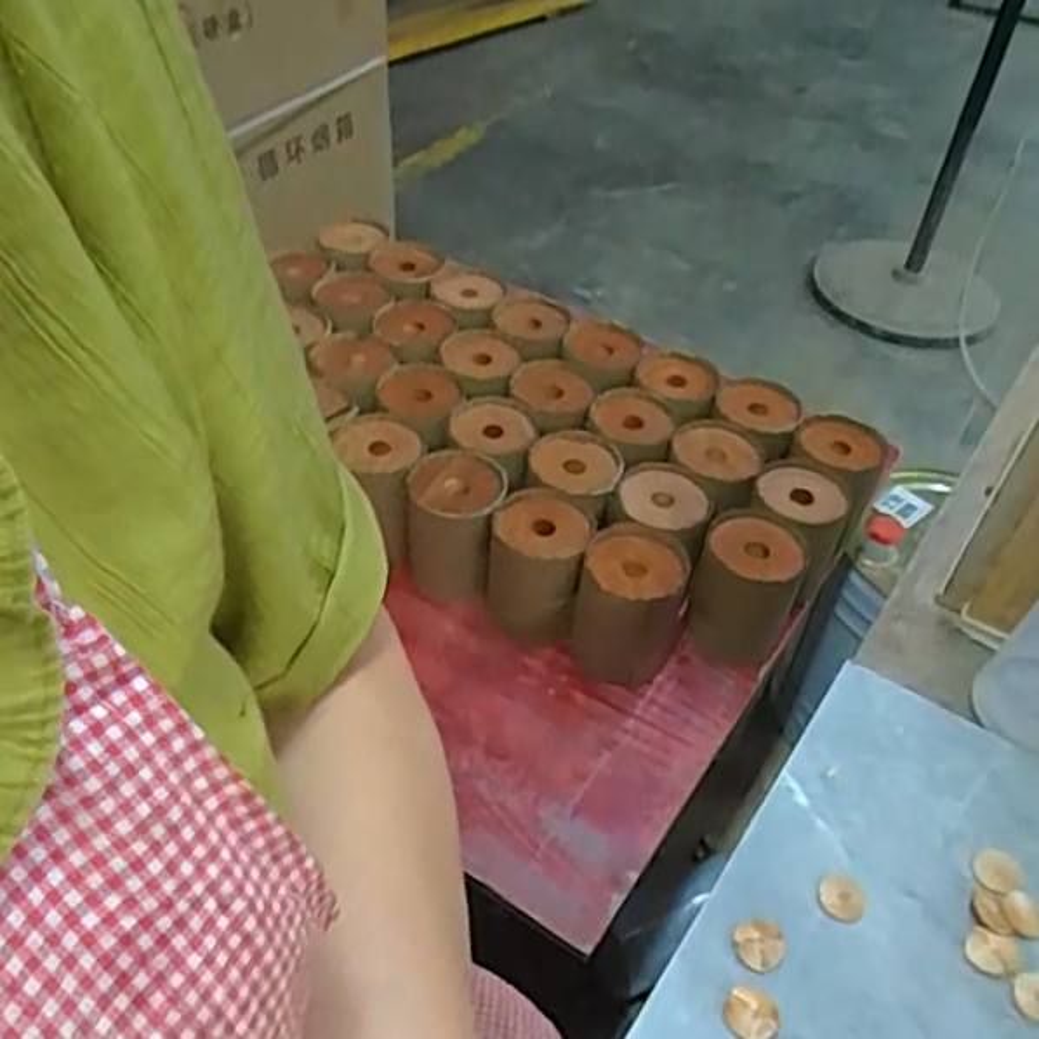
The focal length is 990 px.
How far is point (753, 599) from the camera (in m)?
0.82
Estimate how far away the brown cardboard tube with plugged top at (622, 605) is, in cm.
83.4
